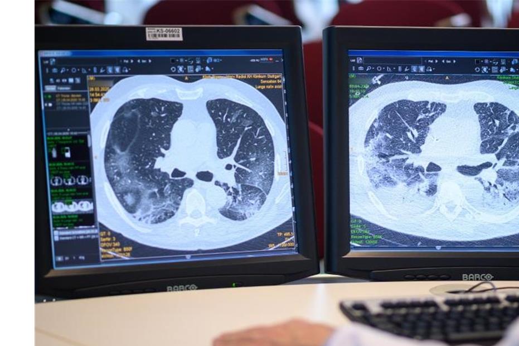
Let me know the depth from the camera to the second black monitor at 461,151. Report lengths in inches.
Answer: 75.4 in
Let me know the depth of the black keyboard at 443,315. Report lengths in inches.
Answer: 62.3 in
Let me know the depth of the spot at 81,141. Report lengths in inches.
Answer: 70.0 in
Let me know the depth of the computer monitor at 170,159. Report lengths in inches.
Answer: 71.5 in
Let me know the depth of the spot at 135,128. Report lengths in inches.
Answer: 70.9 in
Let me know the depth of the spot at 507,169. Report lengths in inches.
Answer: 75.6 in
